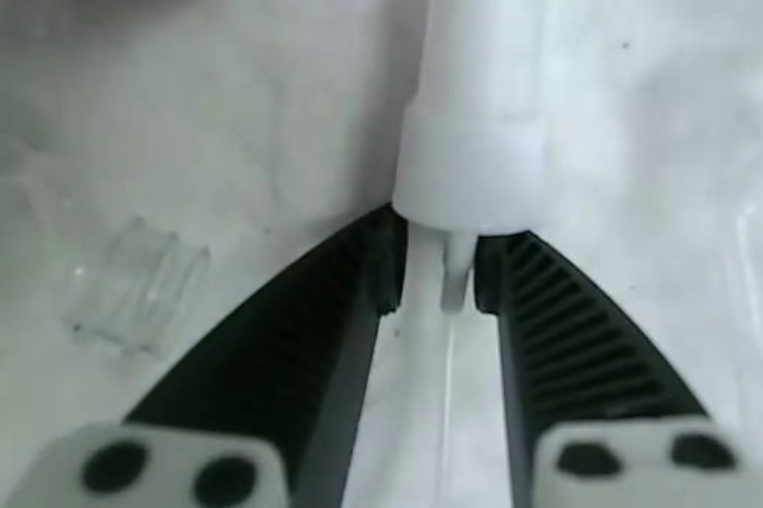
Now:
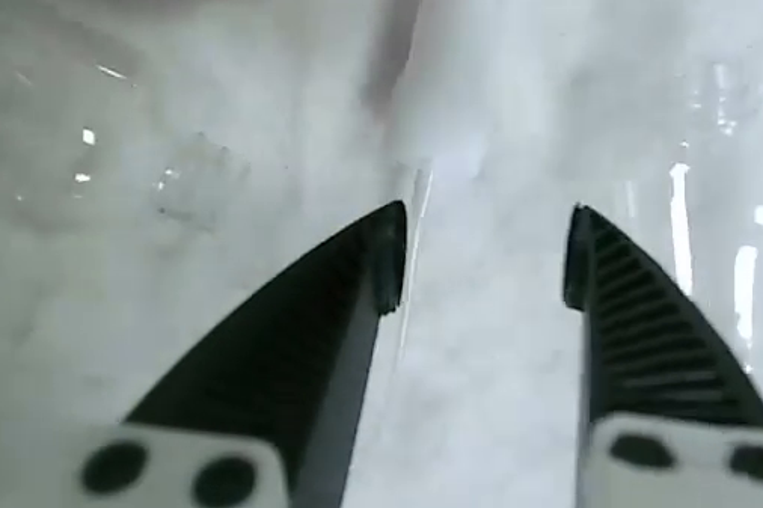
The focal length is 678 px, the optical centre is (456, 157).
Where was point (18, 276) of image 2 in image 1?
out of view
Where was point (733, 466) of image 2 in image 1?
on the gripper
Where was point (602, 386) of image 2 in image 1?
on the gripper
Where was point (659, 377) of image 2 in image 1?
on the gripper
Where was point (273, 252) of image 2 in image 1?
hidden
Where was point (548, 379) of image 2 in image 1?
hidden
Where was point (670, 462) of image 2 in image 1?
on the gripper
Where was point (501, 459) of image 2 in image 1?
out of view
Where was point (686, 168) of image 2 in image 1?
out of view
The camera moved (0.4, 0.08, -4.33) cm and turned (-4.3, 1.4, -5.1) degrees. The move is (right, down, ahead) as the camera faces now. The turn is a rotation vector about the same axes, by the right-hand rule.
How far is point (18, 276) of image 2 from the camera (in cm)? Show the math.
Match in image 1: out of view, so can't triangulate
Estimated depth ≈ 17.1 cm
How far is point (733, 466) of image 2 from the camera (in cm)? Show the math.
Match in image 1: it moves with the camera, so can't triangulate
Estimated depth ≈ 7.5 cm
